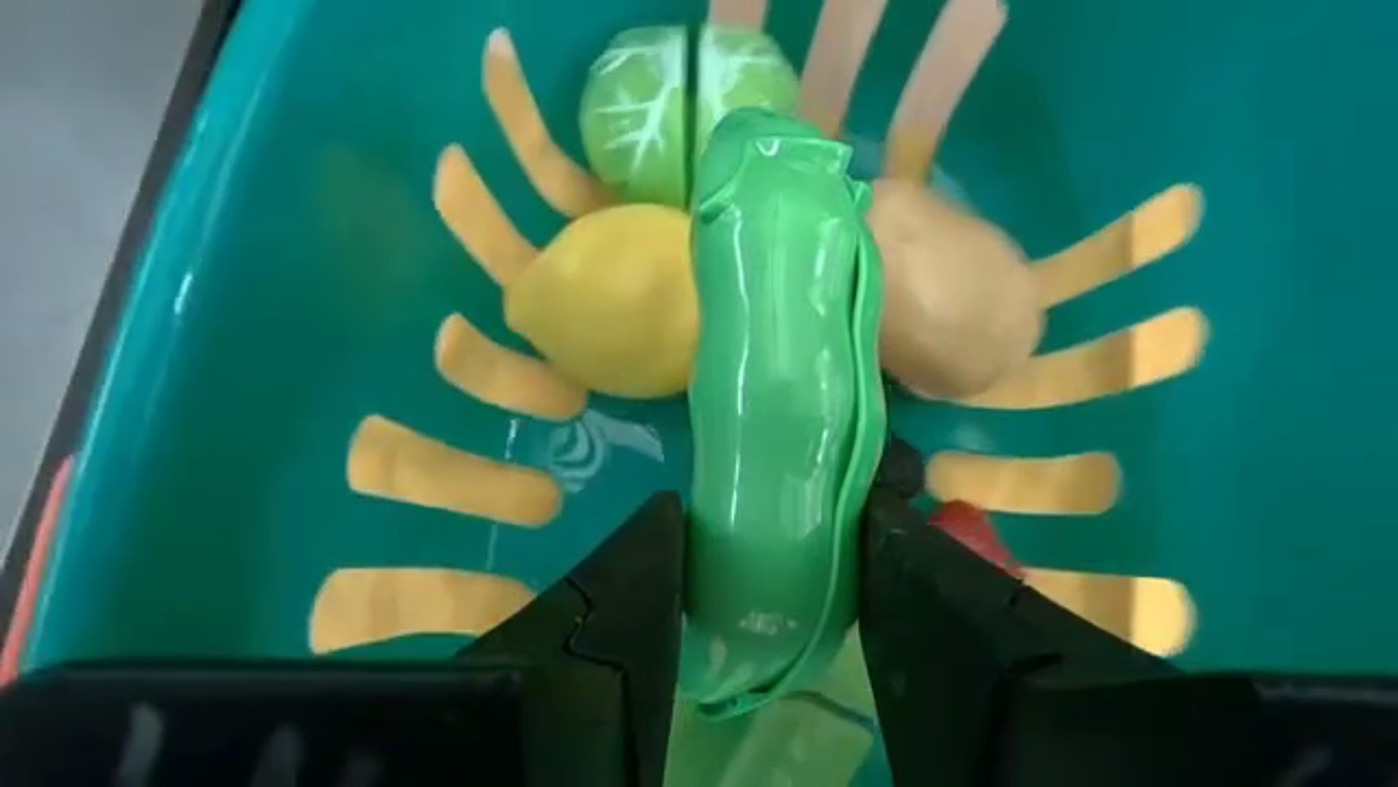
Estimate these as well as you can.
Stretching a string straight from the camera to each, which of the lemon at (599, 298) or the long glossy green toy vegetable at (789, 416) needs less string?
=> The long glossy green toy vegetable.
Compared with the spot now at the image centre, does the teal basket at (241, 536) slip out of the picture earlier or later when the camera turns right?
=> Earlier.
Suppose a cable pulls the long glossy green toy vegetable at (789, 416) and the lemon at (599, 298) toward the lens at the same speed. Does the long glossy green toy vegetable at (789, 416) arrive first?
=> Yes.
